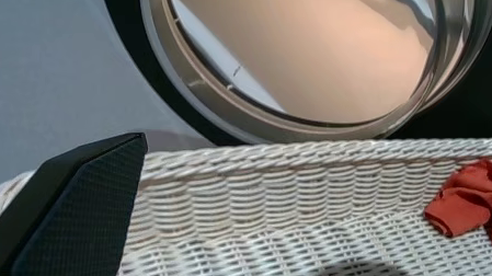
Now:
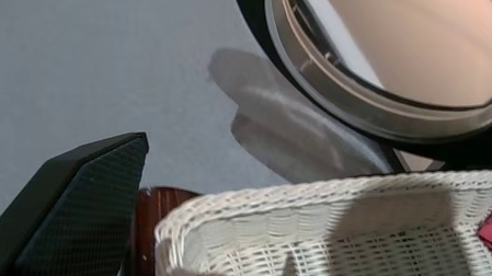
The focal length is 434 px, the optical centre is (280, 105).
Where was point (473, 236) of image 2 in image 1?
[414, 222]
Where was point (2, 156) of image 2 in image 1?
out of view
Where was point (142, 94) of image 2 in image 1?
hidden
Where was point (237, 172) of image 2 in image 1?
hidden
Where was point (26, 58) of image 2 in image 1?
out of view
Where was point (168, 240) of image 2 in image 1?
out of view
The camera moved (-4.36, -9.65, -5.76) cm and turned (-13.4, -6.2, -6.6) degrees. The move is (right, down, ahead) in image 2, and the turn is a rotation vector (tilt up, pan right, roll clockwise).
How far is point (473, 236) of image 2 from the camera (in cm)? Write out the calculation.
In image 1: (414, 222)
Lens distortion: small
Without the rotation = (414, 222) rotated by (13.4, 6.2, 6.6) degrees = (452, 137)
Shift in y = 137 - 236 = -99 px
Pixels from centre = 137 - 105 = 32 px
Depth = (focal length · move down - pixels from centre · move ahead) / shift = (434 · (-9.65) - 32 · (-5.76)) / (-99) = (-4188.1 - (-184.32)) / (-99) = -4003.78 / (-99) = 40.4 cm
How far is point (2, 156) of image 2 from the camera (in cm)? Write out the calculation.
In image 1: out of view, so can't triangulate
Estimated depth ≈ 66.5 cm
